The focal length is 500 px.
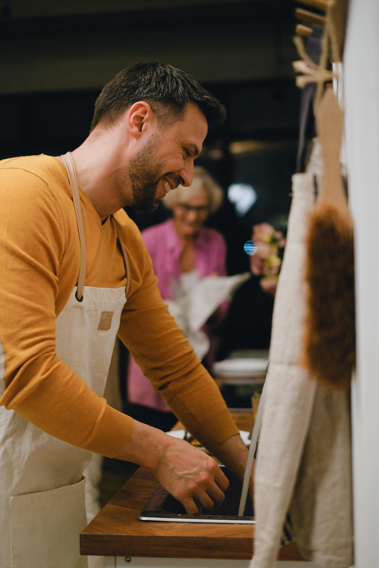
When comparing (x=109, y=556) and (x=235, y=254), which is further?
(x=235, y=254)

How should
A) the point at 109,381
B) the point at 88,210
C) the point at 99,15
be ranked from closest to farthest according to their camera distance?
the point at 88,210
the point at 109,381
the point at 99,15

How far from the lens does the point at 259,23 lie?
13.1 feet

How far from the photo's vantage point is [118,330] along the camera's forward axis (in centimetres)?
142

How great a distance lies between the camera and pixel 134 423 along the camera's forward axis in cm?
94

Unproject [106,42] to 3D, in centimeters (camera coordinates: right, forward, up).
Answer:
(-69, 416, 201)

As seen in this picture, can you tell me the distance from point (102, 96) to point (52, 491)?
95 centimetres

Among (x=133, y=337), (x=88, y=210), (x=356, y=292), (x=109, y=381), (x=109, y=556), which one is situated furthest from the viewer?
(x=109, y=381)

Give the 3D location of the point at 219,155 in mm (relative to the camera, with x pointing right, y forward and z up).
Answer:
(253, 4182, 1071)

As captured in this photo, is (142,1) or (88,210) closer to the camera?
(88,210)

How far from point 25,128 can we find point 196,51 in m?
1.61

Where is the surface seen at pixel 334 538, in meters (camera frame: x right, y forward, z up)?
(0.17, 0.59, -0.30)

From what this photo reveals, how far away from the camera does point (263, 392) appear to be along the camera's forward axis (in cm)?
84

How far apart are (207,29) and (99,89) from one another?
3.32ft

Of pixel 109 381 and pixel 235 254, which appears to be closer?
pixel 109 381

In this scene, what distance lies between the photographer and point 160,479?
95 cm

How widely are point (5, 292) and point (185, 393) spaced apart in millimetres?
602

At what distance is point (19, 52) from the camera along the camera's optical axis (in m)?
4.29

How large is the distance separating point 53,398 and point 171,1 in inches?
152

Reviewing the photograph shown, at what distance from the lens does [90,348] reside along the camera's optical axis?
119 centimetres

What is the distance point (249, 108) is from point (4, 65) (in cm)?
216

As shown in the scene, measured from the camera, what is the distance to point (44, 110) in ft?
14.2

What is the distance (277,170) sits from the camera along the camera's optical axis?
13.5 feet
